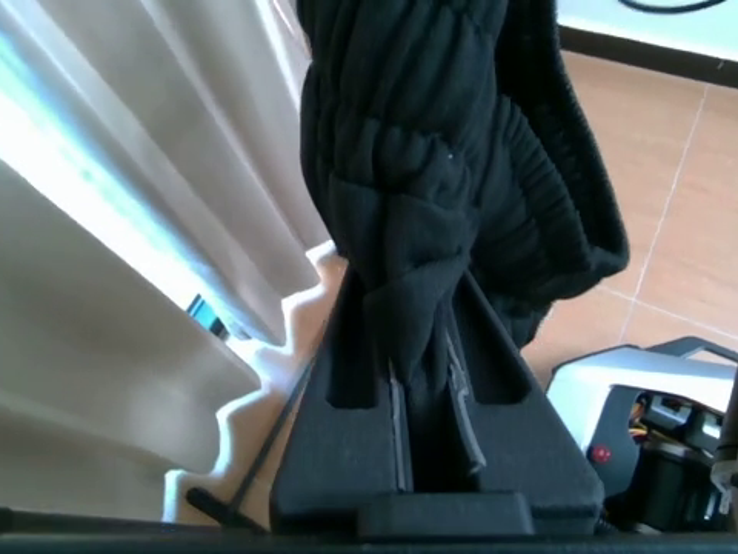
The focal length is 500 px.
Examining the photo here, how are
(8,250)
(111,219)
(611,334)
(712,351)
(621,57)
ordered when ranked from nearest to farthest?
(8,250) < (111,219) < (712,351) < (611,334) < (621,57)

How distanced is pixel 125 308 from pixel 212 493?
62.6cm

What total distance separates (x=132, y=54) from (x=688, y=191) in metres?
1.419

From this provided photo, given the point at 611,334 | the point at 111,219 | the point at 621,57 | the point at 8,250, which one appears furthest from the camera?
the point at 621,57

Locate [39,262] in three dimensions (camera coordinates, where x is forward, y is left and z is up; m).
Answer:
(0.702, 0.466, 0.021)

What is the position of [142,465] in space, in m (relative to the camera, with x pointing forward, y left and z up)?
(1.110, 0.507, -0.421)

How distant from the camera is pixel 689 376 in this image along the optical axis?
3.119 feet

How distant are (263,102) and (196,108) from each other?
0.194 meters

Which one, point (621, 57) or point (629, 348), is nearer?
point (629, 348)

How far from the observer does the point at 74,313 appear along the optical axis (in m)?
0.796

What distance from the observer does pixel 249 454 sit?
50.71 inches

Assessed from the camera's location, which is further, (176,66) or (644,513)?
(644,513)

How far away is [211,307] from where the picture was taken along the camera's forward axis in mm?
1146

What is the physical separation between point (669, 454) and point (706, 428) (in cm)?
9.4

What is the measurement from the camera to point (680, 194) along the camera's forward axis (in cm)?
140.3

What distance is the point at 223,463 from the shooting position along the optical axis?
4.225 feet

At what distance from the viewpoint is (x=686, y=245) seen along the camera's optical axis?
4.368ft

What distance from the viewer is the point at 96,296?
2.667ft

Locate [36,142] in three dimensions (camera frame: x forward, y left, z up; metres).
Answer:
(0.648, 0.434, 0.176)

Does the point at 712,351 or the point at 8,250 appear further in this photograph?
the point at 712,351

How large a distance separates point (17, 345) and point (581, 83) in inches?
66.37

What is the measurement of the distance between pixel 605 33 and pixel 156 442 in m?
1.757

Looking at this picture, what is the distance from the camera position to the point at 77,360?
32.62 inches
